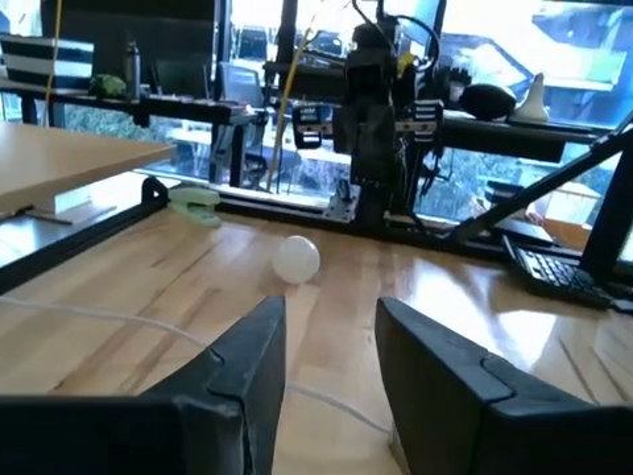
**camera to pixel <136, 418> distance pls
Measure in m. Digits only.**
0.034

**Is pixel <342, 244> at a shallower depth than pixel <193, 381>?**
no

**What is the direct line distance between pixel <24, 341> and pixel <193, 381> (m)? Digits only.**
0.357

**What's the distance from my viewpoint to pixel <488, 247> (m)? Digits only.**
0.697

